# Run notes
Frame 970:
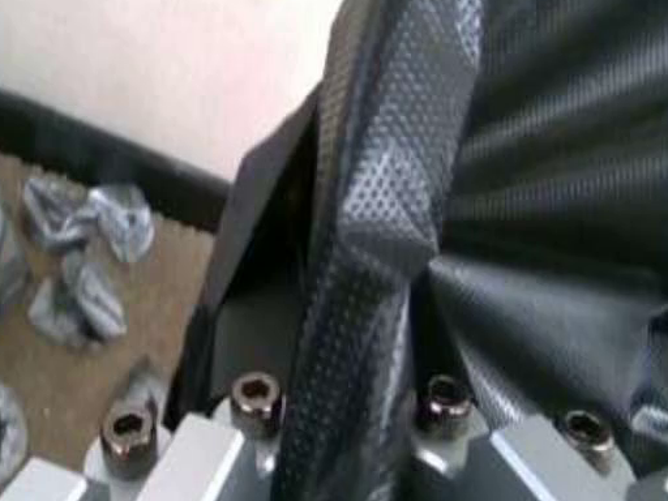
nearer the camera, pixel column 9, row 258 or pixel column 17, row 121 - pixel column 9, row 258
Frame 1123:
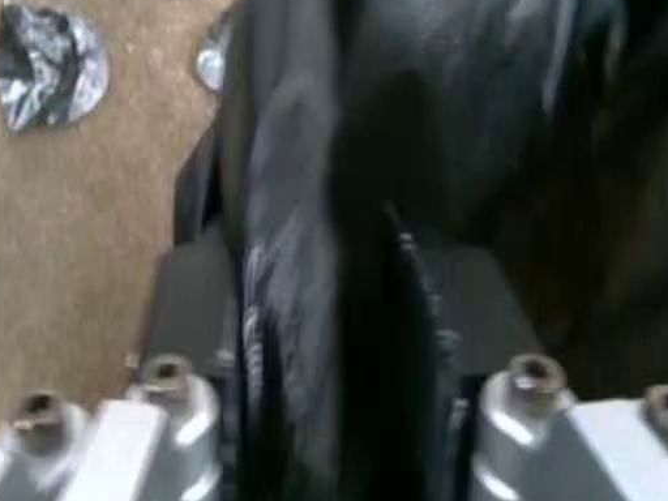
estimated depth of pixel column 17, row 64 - 347 millimetres
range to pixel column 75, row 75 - 363 millimetres
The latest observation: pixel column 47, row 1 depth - 365 millimetres
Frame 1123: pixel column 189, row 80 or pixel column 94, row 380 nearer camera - pixel column 94, row 380
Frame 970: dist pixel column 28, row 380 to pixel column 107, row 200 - 136 millimetres
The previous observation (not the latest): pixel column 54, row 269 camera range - 470 millimetres
